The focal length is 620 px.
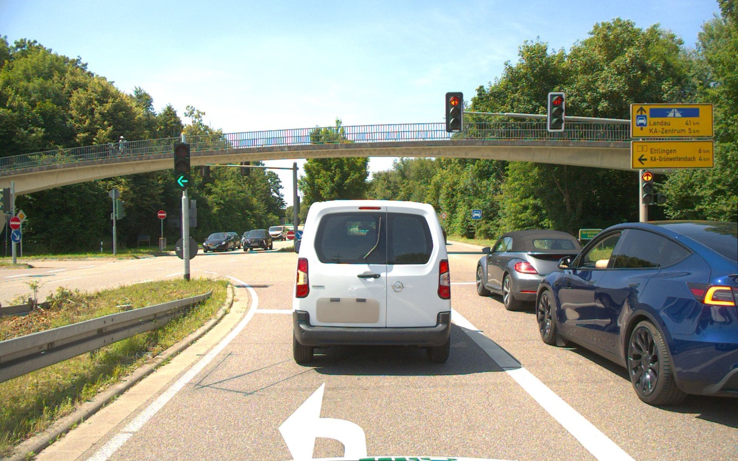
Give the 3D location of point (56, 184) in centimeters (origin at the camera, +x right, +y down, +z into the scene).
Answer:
(-2253, -285, 4392)

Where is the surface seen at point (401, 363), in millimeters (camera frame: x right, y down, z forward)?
(293, 1445, 6867)

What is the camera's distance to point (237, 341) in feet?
27.3

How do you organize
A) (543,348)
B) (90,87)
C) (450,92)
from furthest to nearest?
(90,87) > (450,92) > (543,348)

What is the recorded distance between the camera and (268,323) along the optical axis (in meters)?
9.84

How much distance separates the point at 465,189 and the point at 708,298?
2296 inches

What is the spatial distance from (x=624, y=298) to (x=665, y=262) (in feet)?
1.97

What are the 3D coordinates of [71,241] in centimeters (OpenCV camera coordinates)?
(-2526, 120, 5169)

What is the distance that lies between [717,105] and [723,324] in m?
25.4

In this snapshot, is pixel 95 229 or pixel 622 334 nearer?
pixel 622 334

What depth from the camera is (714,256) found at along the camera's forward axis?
521cm

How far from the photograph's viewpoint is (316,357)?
666 centimetres

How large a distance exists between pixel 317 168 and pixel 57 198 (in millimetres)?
20844

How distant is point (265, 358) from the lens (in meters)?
7.30

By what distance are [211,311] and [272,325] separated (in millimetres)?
1497

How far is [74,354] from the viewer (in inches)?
231

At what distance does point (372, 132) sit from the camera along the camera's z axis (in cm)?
3694

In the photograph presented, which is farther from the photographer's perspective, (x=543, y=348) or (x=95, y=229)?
(x=95, y=229)

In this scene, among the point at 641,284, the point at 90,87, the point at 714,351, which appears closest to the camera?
the point at 714,351

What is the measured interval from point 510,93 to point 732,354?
35.8m

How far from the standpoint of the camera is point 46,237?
48.8m

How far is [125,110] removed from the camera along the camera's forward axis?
59.2 m

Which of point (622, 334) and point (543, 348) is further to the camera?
point (543, 348)
